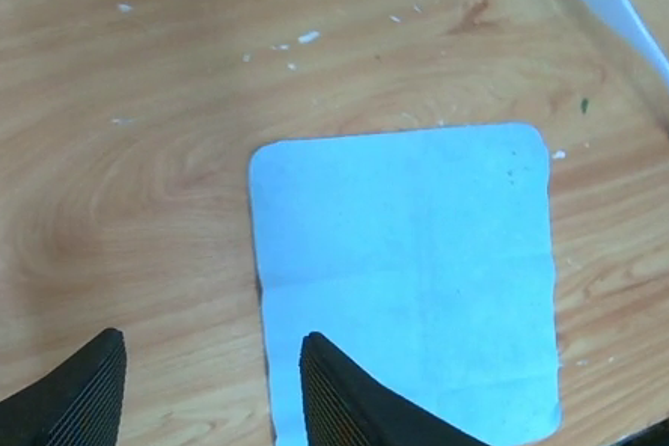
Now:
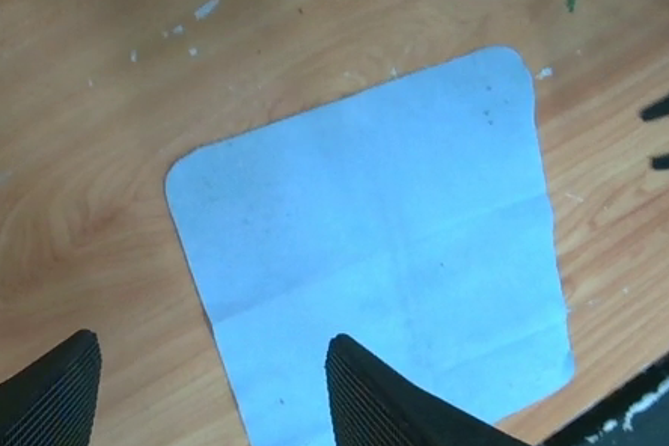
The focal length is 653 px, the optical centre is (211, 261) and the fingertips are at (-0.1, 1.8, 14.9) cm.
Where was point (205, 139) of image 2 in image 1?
[287, 135]
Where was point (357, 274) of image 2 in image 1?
[385, 281]
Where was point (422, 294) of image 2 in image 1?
[438, 314]
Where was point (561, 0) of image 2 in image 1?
[577, 101]
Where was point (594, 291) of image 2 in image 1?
[584, 353]
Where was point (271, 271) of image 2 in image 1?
[318, 259]
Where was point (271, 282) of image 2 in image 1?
[316, 268]
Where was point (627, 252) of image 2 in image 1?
[615, 325]
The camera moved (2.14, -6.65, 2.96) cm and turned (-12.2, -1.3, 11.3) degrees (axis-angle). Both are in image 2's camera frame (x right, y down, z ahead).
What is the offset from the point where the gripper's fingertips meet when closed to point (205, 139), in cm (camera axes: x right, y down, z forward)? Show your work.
Same point in image 1: (287, 135)
Lens distortion: small
Without the rotation = (287, 135) rotated by (12.2, 1.3, -11.3) degrees = (265, -33)
Shift in y = -33 - 139 = -172 px
Pixels from centre = -33 - 261 = -294 px
Depth = (focal length * move down - pixels from centre * move ahead) / shift = (653 * (-6.65) - (-294) * 2.96) / (-172) = (-4342.45 - (-870.24)) / (-172) = -3472.21 / (-172) = 20.2 cm
Right of the camera = (x - centre x) * depth / focal length = (205 - 211) * 20.2 / 653 = -0.2 cm
Down from the camera = (y - centre y) * depth / focal length = (139 - 261) * 20.2 / 653 = -3.8 cm
From the fingertips = (right, down, depth) - fingertips = (-0.2, -3.8, 20.2) - (-0.1, 1.8, 14.9) = (-0.1, -5.6, 5.3) cm
Between the fingers? no
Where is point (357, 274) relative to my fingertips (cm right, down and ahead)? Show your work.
Same point in image 1: (385, 281)
Lens distortion: small
Without the rotation = (385, 281) rotated by (12.2, 1.3, -11.3) degrees = (392, 104)
Shift in y = 104 - 274 = -170 px
Pixels from centre = 104 - 261 = -157 px
Depth = (focal length * move down - pixels from centre * move ahead) / shift = (653 * (-6.65) - (-157) * 2.96) / (-170) = (-4342.45 - (-464.72)) / (-170) = -3877.73 / (-170) = 22.8 cm
Right of the camera = (x - centre x) * depth / focal length = (357 - 211) * 22.8 / 653 = 5.1 cm
Down from the camera = (y - centre y) * depth / focal length = (274 - 261) * 22.8 / 653 = 0.5 cm
From the fingertips = (right, down, depth) - fingertips = (5.1, 0.5, 22.8) - (-0.1, 1.8, 14.9) = (5.2, -1.3, 7.9) cm
Between the fingers? no
